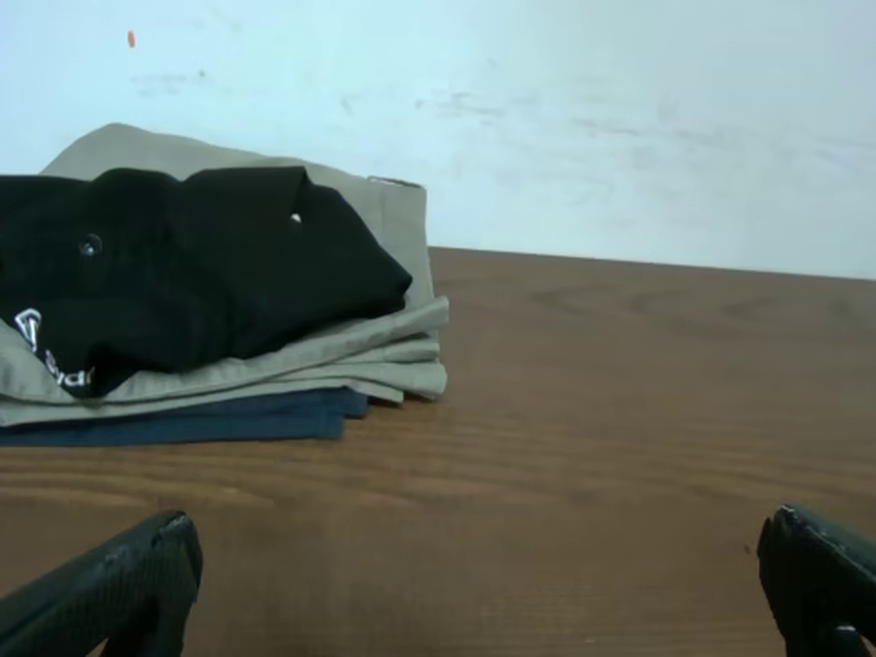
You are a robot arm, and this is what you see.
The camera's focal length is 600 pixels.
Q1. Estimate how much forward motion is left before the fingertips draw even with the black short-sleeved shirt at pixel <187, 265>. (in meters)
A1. Estimated 0.253 m.

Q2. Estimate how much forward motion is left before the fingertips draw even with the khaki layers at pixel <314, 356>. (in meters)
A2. Estimated 0.232 m.

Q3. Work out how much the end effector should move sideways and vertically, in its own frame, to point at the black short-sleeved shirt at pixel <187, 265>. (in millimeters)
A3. Move the gripper 172 mm to the left and 45 mm down.

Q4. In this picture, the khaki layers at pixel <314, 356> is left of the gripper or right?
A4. It's left for the khaki layers at pixel <314, 356>.

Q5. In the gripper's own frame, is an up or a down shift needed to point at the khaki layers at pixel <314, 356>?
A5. For pointing at the khaki layers at pixel <314, 356>, the required vertical shift in the gripper frame is down.

